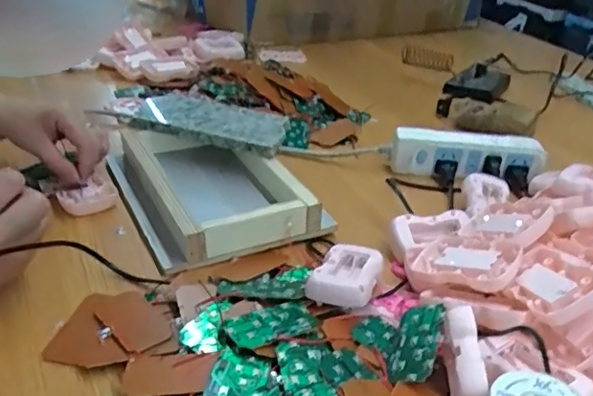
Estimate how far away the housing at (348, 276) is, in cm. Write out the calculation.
Edge pixels: (309, 276), (381, 276)
Actual size ≈ 6.2 cm
Size in the image = 381 - 309 = 72 px
Focal length ≈ 560 px
Distance = focal length * actual size / size in the image = 560 * 6.2 / 72 = 48.2 cm
